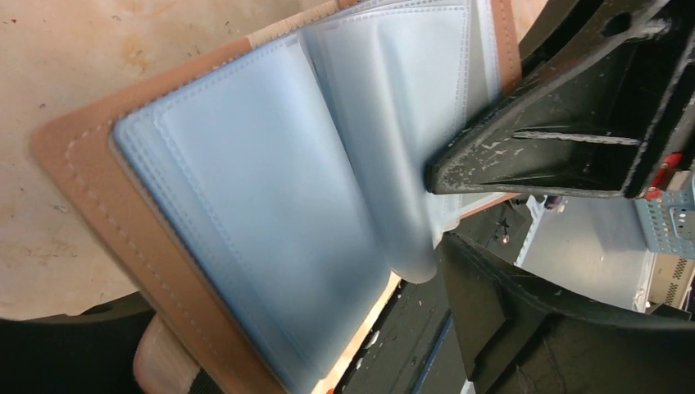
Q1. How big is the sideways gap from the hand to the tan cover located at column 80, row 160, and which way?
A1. Roughly 5 centimetres left.

